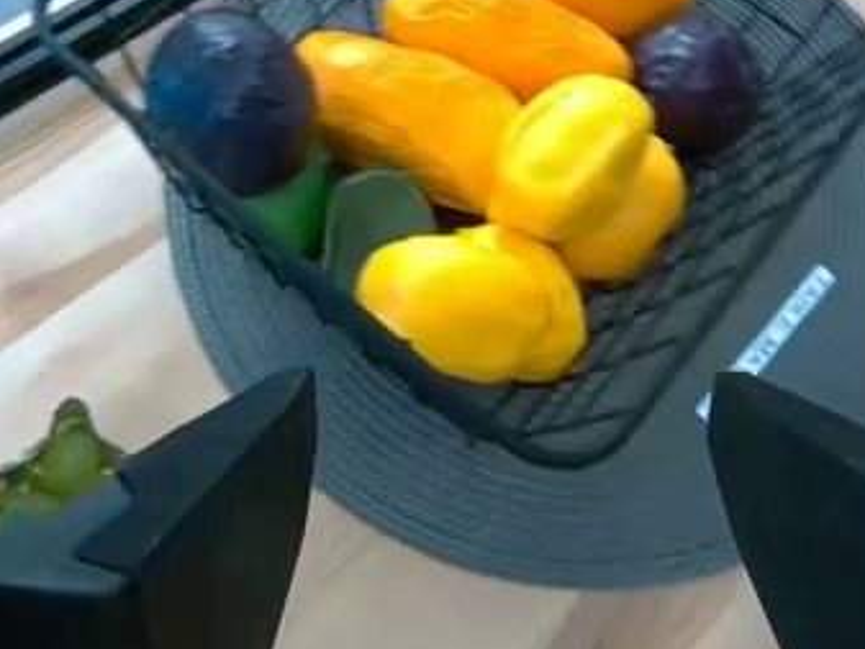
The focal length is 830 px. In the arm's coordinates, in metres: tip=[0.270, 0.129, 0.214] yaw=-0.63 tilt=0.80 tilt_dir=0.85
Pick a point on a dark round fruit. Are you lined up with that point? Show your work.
Dark round fruit: at (224, 91)
Where the gripper would land if lowered vertically: (429, 574)
Offset right in the picture ≈ -0.075 m
Offset up in the picture ≈ 0.138 m
Picture right, in the arm's axes = (cos(yaw), sin(yaw)) = (cos(-0.63), sin(-0.63)) = (0.808, -0.589)
Picture up, in the arm's axes = (-sin(yaw), cos(yaw)) = (0.589, 0.808)
Move = offset right × picture right + offset up × picture up = -0.075 × (0.808, -0.589) + 0.138 × (0.589, 0.808) = (0.021, 0.156) m
New position = tip + move = (0.270, 0.129) + (0.021, 0.156) = (0.291, 0.285) m
Distance to move = √(0.021² + 0.156²) = 0.157 m
Lined up (within 0.02 m)? 0.157 ≥ 0.02, so no
